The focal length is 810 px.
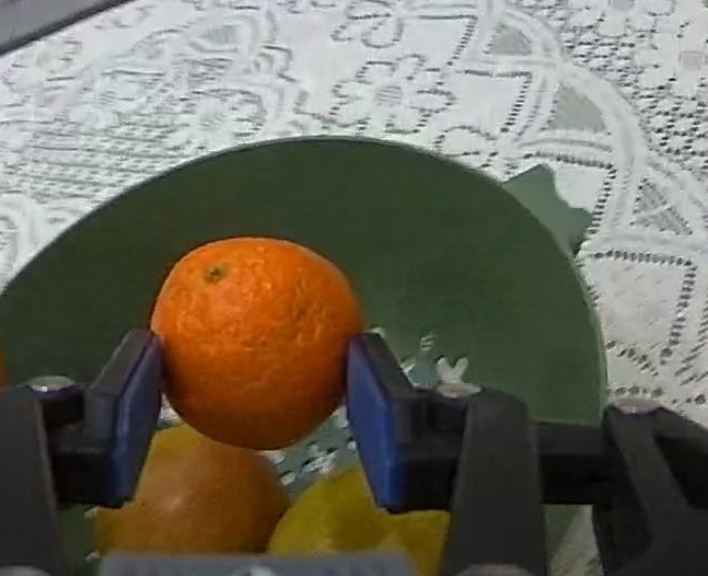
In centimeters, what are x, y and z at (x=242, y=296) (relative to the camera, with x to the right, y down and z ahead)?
(-1.8, 0.1, 13.5)

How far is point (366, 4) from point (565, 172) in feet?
0.628

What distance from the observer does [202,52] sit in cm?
47.9

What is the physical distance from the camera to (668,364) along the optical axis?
0.907 ft

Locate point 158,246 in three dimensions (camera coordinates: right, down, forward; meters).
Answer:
(-0.069, -0.014, 0.284)

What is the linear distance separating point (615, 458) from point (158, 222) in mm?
222

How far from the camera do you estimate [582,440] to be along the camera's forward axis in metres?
0.097

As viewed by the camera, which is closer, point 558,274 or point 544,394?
point 558,274

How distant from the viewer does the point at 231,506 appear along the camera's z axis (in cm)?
22.3

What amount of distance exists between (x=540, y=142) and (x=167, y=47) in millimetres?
259

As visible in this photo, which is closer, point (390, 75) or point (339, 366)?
point (339, 366)

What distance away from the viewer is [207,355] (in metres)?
0.134

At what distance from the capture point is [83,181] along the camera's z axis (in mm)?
425

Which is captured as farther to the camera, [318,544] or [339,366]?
[318,544]

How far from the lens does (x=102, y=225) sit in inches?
10.75

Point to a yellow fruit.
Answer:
[357,521]

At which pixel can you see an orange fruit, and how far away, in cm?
(198,499), 22.1 cm

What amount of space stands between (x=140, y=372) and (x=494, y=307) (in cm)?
16.1

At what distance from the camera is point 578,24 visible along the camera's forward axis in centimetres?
40.9

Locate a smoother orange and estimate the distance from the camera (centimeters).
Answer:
[258, 341], 13.3 centimeters
